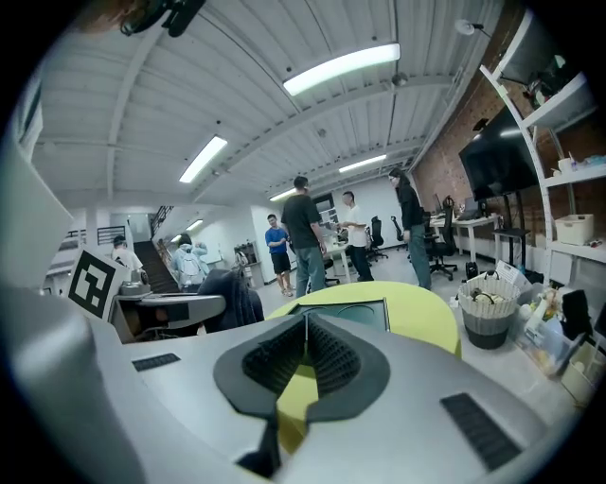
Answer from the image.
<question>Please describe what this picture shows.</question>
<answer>A wide-angle view from a gripper shows an indoor workspace in which several people stand near desks and office chairs, with a yellow-green round surface in the foreground.</answer>
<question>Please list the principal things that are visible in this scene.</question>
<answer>The scene contains several people, a staircase, desks, office chairs, a large dark screen, shelves, a basket, storage bins, ceiling lights and a round yellow-green table.</answer>
<question>Depth estimate for point <308, 113>, please.</question>
<answer>5.9 feet</answer>
<question>Between point <384, 146> and the box near <354, 312>, which is nearer the lens?</question>
<answer>The box near <354, 312></answer>
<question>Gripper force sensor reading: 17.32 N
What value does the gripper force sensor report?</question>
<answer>The gripper force sensor reports 17.32 N.</answer>
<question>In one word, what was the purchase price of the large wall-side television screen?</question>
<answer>Unknown</answer>
